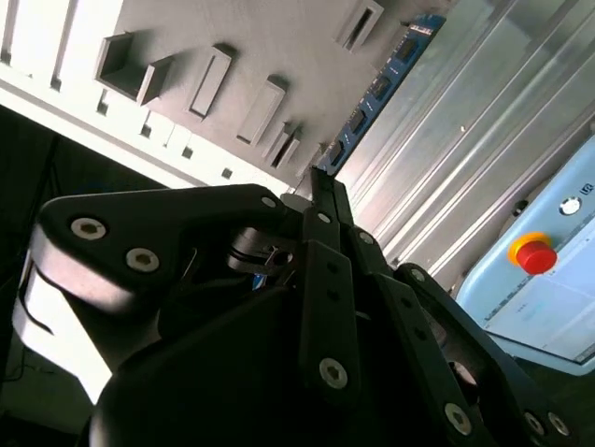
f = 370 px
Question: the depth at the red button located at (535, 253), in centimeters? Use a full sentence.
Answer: In camera coordinates, the red button located at (535, 253) has a depth of 31.2 centimeters.

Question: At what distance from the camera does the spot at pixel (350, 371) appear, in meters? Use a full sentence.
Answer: In this image, the depth of the spot at pixel (350, 371) is roughly 0.071 meters.

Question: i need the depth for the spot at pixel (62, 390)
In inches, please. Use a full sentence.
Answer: In this image, the depth of the spot at pixel (62, 390) is roughly 66.3 inches.

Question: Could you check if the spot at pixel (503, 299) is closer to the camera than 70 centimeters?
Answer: Yes

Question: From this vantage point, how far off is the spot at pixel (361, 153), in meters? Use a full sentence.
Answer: The spot at pixel (361, 153) has a depth from the camera of 0.332 meters.

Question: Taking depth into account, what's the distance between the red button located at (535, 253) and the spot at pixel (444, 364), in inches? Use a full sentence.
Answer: Taking depth into account, the red button located at (535, 253) and the spot at pixel (444, 364) are 11.2 inches apart.

